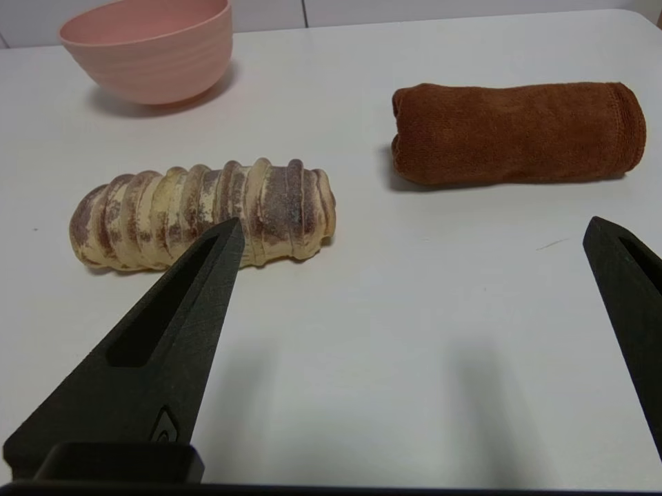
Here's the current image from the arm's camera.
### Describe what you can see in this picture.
A pink bowl, a ridged cream-and-purplish-brown object and a rolled brown cloth sit on a white surface, with two dark gripper fingers in the foreground.

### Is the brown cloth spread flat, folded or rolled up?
Rolled up.

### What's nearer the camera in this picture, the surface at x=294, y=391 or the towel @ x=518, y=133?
The surface at x=294, y=391.

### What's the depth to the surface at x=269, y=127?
0.39 m.

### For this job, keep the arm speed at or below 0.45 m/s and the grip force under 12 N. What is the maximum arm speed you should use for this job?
0.45 m/s

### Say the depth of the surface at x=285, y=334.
0.23 m.

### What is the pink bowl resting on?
The pink bowl is on a white surface.

